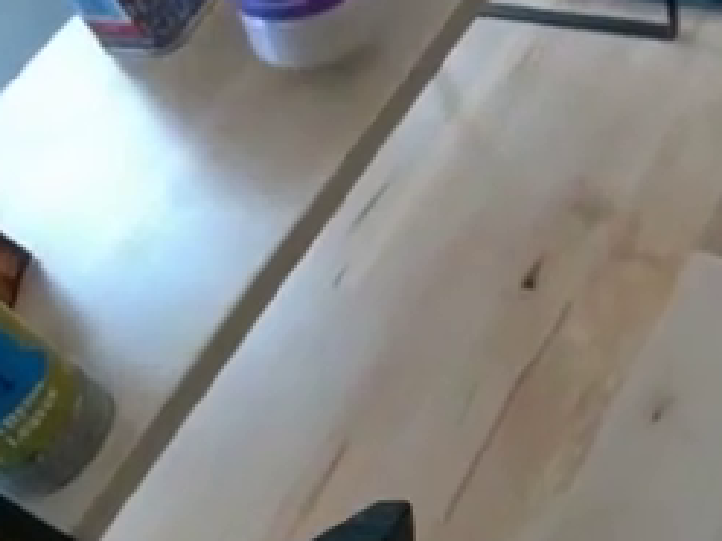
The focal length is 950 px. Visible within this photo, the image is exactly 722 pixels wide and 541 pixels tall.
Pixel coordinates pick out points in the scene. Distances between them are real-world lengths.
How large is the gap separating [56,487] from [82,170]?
0.146 meters

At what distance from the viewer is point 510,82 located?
1.854 feet

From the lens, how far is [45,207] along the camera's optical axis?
0.392 metres

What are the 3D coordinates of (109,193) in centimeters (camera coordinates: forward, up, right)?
(38.2, 2.7, -9.2)

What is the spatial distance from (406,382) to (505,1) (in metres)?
0.283

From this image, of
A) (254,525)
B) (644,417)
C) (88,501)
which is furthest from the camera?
(254,525)

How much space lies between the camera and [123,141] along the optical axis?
40.1cm

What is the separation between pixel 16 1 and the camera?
9.071 ft

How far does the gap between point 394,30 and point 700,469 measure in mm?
214

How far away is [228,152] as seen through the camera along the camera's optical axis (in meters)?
0.371

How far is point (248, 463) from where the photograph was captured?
0.467m

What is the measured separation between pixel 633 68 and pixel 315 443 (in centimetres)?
27.5

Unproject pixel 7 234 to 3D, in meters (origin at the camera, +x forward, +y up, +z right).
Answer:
(0.390, 0.012, -0.130)

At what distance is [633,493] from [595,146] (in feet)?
0.680

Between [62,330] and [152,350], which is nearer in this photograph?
[152,350]

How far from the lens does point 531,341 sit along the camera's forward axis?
17.51 inches

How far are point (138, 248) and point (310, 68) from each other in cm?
9.6

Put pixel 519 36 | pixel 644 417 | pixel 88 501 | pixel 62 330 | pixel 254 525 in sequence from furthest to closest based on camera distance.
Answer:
pixel 519 36 → pixel 254 525 → pixel 644 417 → pixel 62 330 → pixel 88 501

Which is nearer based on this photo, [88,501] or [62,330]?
[88,501]

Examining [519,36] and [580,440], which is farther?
[519,36]

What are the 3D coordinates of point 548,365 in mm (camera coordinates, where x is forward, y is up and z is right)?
(432, -44, 88)

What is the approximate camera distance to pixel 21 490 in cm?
29.3

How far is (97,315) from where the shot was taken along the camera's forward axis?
0.342 meters
